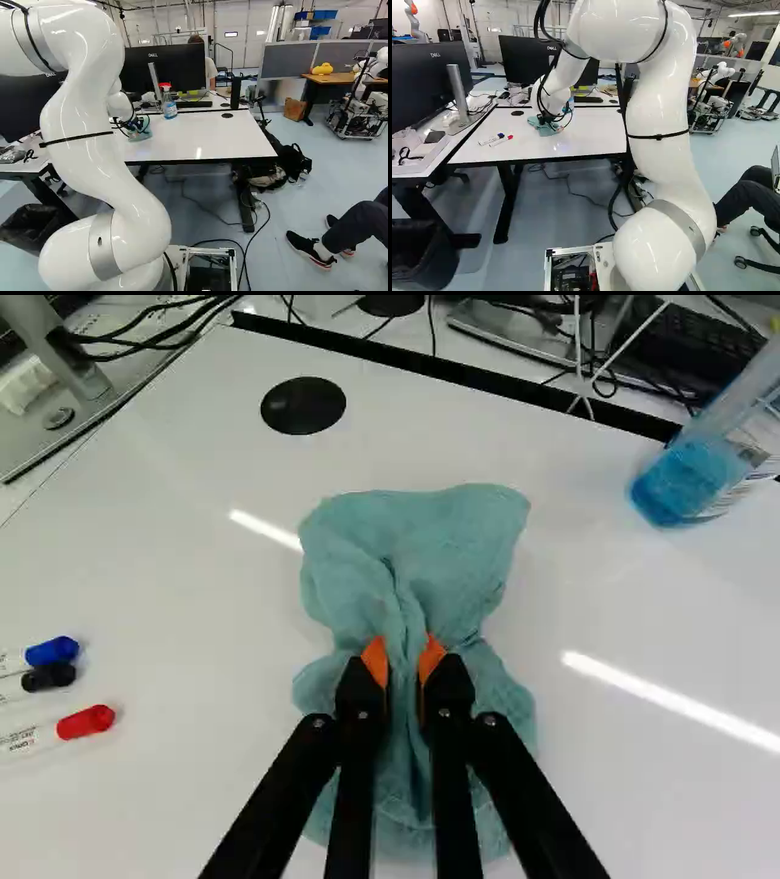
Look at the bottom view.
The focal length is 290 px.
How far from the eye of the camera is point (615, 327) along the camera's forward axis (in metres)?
0.294

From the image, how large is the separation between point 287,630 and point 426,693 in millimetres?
138

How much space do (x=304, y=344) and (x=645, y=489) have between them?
16.67 inches

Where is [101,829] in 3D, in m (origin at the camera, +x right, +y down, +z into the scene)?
(-0.184, 0.143, 0.169)

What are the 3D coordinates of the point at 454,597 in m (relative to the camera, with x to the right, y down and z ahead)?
(0.030, 0.000, 0.164)

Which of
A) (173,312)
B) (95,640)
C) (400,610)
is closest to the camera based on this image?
(400,610)

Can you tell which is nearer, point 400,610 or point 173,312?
point 400,610

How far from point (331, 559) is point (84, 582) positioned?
0.752 ft

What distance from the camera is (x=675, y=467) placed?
8.60 inches

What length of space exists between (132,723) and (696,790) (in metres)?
0.374

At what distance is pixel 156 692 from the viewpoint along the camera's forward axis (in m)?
0.201

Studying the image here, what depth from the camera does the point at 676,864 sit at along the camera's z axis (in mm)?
164

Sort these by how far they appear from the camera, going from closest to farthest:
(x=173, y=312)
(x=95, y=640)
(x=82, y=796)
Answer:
(x=82, y=796)
(x=95, y=640)
(x=173, y=312)

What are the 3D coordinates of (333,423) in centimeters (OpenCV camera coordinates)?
(-6.9, -18.0, 29.7)

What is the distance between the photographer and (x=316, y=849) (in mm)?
169

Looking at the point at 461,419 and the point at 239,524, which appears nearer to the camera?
the point at 239,524

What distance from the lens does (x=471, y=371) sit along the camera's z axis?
323mm

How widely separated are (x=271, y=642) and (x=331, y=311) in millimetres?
415

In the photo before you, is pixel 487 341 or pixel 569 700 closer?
pixel 569 700

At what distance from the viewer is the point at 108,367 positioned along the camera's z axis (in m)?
0.400

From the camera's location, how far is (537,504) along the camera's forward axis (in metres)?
0.261

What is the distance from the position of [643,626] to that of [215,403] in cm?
46.1

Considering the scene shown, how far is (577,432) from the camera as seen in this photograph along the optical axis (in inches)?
11.53
